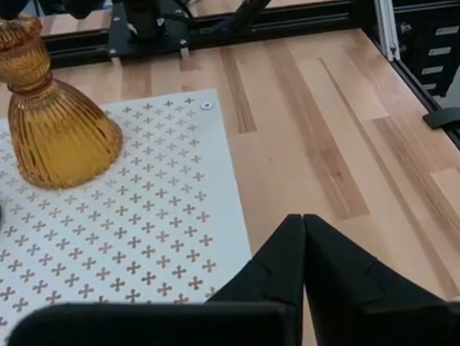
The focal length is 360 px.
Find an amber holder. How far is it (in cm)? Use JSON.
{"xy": [50, 112], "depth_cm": 22.1}
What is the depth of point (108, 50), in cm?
59.3
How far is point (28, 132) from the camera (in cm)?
22.1
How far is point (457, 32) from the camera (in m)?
0.75
